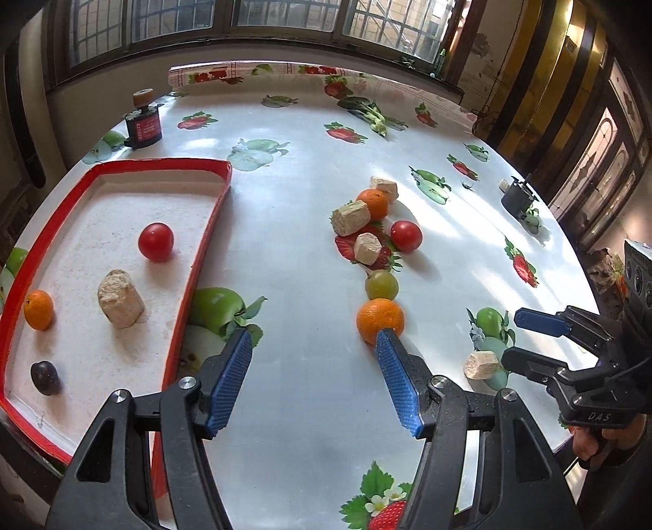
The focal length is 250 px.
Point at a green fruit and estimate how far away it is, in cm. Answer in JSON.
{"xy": [381, 284], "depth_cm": 19.2}
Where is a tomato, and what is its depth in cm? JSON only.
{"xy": [406, 235], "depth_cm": 23.2}
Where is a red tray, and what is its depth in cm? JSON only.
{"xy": [204, 245], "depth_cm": 17.9}
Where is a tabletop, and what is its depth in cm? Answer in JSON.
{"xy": [310, 196], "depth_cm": 27.3}
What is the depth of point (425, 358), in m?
0.181
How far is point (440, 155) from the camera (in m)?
0.443
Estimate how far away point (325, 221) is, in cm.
25.2
